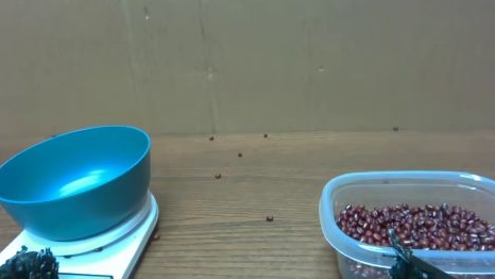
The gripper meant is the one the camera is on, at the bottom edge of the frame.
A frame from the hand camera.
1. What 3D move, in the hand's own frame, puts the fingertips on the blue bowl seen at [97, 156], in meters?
left 0.170 metres, then down 0.130 metres, then forward 0.330 metres
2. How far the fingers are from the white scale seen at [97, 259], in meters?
0.290 metres
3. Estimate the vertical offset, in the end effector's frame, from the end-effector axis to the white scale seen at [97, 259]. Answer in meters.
down 0.175 metres
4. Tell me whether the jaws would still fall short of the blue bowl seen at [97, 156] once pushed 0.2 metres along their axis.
yep
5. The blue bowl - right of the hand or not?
nope
